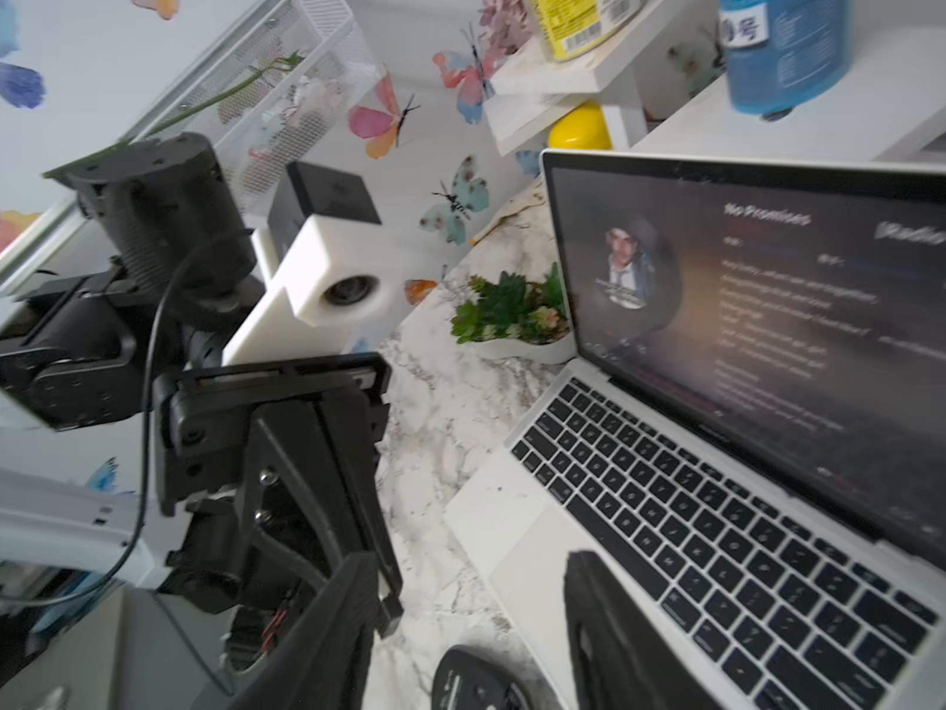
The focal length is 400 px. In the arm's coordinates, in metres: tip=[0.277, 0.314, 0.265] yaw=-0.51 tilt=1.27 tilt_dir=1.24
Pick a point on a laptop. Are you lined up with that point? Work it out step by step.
Laptop: pixel (771, 442)
Going straight down, the gripper lands at: (672, 694)
Error right in the picture ≈ 0.110 m
Error up in the picture ≈ 0.119 m
Picture right, in the arm's axes = (cos(yaw), sin(yaw)) = (cos(-0.51), sin(-0.51)) = (0.873, -0.488)
Picture up, in the arm's axes = (-sin(yaw), cos(yaw)) = (0.488, 0.873)
Move = error right × picture right + error up × picture up = 0.110 × (0.873, -0.488) + 0.119 × (0.488, 0.873) = (0.154, 0.050) m
New position = tip + move = (0.277, 0.314) + (0.154, 0.050) = (0.431, 0.364) m
Length of the move = √(0.154² + 0.050²) = 0.162 m
Lined up (within 0.02 m)? 0.162 ≥ 0.02, so no
